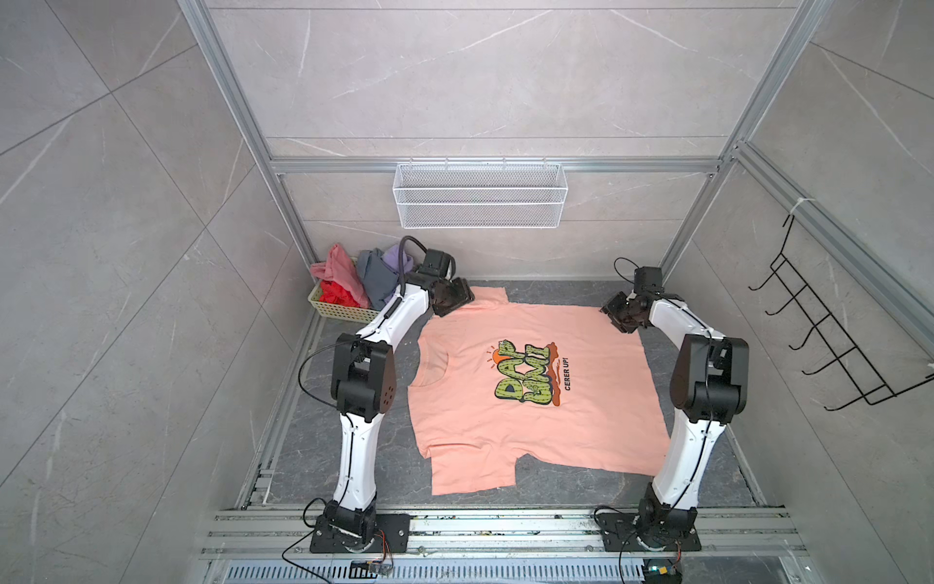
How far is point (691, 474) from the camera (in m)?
0.61
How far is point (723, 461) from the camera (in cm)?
85.4
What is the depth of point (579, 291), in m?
1.20
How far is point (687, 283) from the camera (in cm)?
113.6
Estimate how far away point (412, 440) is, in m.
0.88
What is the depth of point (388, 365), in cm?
57.7
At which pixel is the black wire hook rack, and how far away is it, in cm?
(783, 276), 78.3 cm
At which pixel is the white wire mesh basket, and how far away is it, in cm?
(427, 200), 89.7 cm
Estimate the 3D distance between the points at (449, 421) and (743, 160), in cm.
96.3
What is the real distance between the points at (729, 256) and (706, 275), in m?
0.10
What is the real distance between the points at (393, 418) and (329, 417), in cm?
17.0
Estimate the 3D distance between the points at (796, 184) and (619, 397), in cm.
61.4
